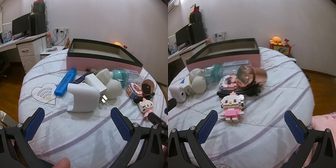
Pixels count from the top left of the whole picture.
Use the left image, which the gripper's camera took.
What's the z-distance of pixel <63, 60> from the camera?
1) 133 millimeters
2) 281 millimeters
2) 281 millimeters
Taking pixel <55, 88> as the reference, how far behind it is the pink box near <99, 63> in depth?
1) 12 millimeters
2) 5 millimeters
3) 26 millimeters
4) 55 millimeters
4) 55 millimeters
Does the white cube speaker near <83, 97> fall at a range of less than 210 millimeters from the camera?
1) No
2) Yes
2) Yes
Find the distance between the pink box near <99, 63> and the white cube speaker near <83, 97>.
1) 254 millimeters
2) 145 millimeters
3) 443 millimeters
2) 145 millimeters
